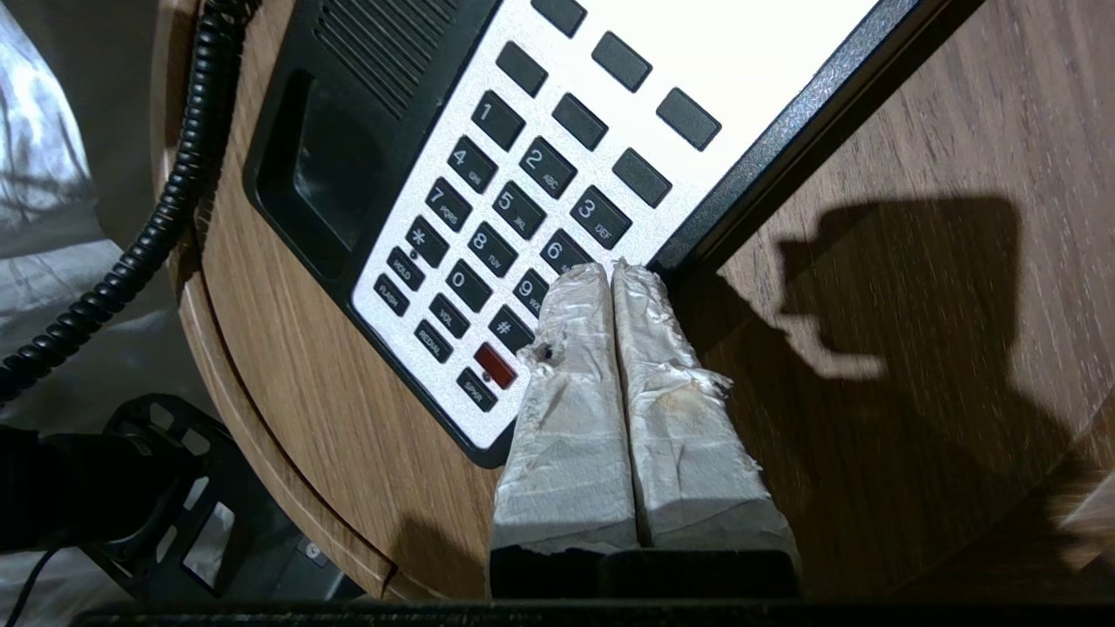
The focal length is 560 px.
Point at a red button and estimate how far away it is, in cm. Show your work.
Pixel: (489, 360)
Edges: (479, 349), (511, 383)
Apparent size = sqrt((511 - 479)**2 + (383 - 349)**2) = 47 px
Physical size ~ 1.5 cm
Depth = focal length * physical size / apparent size = 560 * 1.5 / 47 = 17.9 cm
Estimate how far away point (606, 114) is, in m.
0.140
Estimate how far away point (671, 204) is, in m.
0.137
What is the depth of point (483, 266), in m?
0.170
